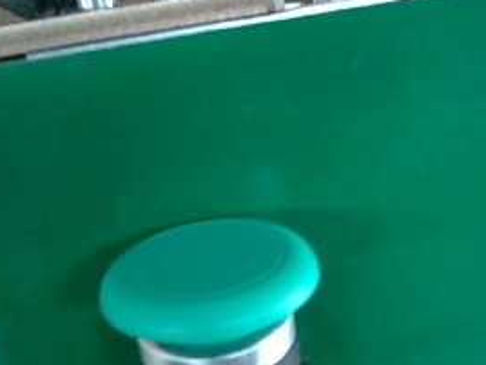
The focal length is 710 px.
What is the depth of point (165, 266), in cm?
13.5
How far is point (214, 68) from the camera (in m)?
0.133
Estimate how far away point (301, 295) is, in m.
0.131
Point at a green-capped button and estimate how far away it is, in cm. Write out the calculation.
Position in the image: (207, 286)
Edge pixels: (107, 320), (312, 252)
Size in pixels = √((312 − 107)² + (320 − 252)²) = 216 px
Physical size ≈ 4.1 cm
Depth = focal length × physical size / size in pixels = 710 × 4.1 / 216 = 13.5 cm
